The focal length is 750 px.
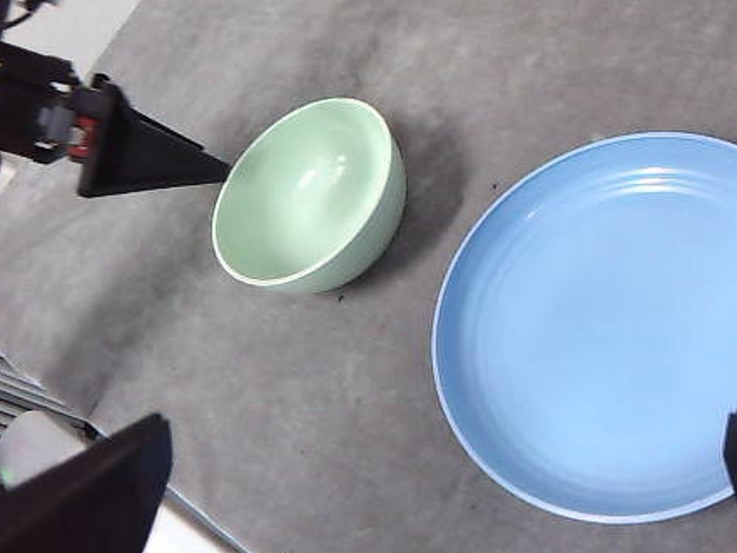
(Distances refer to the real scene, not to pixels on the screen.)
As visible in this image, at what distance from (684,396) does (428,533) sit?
14.3 cm

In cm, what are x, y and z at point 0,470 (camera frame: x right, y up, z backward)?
(-26.7, -14.2, -59.0)

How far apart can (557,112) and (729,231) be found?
0.142 metres

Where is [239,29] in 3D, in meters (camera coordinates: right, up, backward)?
(-0.118, 0.228, -0.706)

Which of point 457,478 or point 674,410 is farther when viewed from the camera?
point 457,478

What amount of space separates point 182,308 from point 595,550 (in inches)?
13.64

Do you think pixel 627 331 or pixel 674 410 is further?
pixel 627 331

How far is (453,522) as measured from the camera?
1.235 ft

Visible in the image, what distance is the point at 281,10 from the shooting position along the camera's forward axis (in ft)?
2.238

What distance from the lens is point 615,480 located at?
1.088 ft

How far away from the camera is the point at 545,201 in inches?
16.29

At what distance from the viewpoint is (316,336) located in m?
0.482

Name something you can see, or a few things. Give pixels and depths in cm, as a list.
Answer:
- green bowl [311,191]: 54.2 cm
- blue plate [644,323]: 35.9 cm

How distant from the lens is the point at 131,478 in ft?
0.375

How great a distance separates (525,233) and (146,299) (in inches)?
12.43

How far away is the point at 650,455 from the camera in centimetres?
33.1

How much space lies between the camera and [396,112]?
538mm
